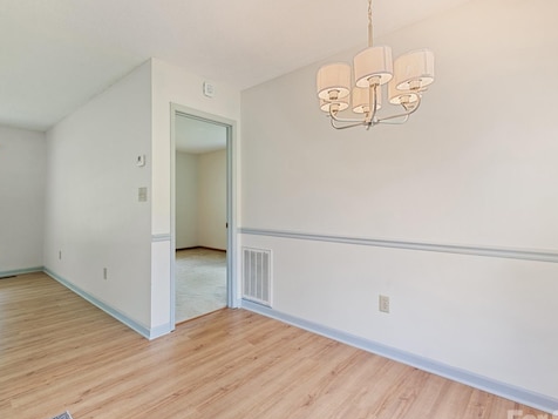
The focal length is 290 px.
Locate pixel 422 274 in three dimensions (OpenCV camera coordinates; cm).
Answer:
(103, 46, 225)

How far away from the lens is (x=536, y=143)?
1.86m

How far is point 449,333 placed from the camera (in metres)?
2.17

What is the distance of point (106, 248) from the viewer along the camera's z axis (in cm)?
316

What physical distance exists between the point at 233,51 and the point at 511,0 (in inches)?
75.7

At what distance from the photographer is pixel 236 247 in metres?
3.36

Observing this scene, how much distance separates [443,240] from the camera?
216 centimetres

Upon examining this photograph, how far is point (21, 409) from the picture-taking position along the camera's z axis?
5.42 feet

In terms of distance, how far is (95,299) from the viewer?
3.35 m

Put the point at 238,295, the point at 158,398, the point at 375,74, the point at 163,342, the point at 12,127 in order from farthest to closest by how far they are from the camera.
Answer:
the point at 12,127
the point at 238,295
the point at 163,342
the point at 158,398
the point at 375,74

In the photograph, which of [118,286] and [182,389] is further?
[118,286]

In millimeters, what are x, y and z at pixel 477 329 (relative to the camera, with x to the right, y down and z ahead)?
(1284, 775, 2069)

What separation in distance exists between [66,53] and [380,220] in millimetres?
3058

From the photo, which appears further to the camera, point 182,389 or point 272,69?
point 272,69

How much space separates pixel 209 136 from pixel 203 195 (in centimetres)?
239

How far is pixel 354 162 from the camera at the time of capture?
2.52 meters

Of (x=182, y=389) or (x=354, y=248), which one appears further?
(x=354, y=248)

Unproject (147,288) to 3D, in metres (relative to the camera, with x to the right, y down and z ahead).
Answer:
(-1.23, 0.72, 2.60)

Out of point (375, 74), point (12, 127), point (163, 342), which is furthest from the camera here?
point (12, 127)

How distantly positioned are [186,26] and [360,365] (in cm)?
286

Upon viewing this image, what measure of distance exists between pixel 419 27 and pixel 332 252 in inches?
74.5

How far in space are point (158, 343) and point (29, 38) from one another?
2737 mm

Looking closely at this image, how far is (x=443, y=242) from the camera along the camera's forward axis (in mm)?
2160
